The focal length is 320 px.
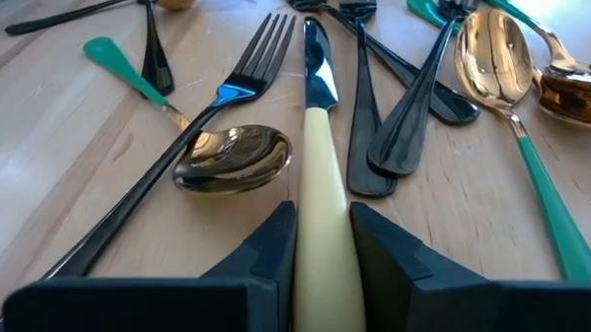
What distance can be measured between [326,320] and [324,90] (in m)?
0.11

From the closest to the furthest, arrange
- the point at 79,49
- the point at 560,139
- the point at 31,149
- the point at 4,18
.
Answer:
1. the point at 560,139
2. the point at 31,149
3. the point at 79,49
4. the point at 4,18

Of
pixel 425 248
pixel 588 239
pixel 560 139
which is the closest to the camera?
pixel 425 248

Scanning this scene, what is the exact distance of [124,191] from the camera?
13.0cm

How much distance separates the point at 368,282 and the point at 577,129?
121 mm

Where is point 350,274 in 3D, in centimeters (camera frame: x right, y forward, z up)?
(1.4, 8.2, -2.8)

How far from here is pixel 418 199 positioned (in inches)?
4.66

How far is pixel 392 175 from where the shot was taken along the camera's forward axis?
0.12 meters

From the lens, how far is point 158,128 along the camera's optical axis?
0.509 ft

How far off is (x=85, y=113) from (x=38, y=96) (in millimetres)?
42

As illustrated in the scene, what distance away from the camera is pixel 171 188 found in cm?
13.0

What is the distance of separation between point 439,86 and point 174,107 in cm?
13.4

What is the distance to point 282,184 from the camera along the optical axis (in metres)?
0.13

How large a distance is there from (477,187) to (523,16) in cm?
14.3

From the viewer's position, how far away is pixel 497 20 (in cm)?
15.5

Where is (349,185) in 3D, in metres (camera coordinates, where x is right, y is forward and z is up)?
(0.021, 0.123, -0.008)

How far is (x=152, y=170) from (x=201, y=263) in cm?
4.9

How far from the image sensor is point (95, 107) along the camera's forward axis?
0.17 m

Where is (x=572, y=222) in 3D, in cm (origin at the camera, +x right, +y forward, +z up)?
(9.0, 10.4, -1.8)

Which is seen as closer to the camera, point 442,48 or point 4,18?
point 442,48

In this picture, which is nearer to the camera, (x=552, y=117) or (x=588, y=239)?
(x=588, y=239)

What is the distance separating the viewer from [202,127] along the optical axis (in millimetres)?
153
